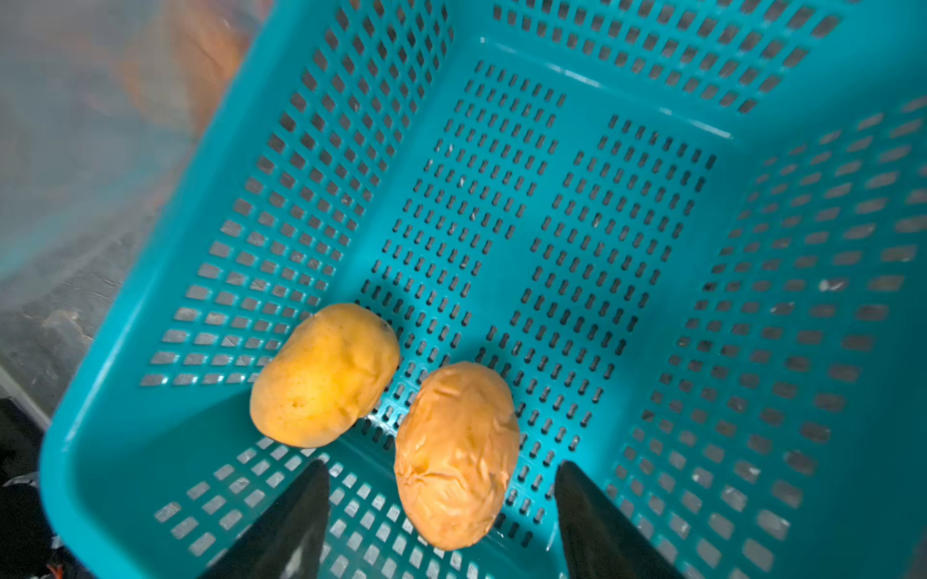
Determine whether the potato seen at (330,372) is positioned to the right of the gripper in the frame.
no
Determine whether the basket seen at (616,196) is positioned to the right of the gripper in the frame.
yes
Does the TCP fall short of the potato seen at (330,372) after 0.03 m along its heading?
yes
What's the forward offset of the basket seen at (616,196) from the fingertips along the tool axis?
5.7 in
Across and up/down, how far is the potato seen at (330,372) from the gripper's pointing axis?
2.4 in to the left, 0.9 in down
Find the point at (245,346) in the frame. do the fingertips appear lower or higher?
lower
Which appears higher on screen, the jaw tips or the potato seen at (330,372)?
the potato seen at (330,372)
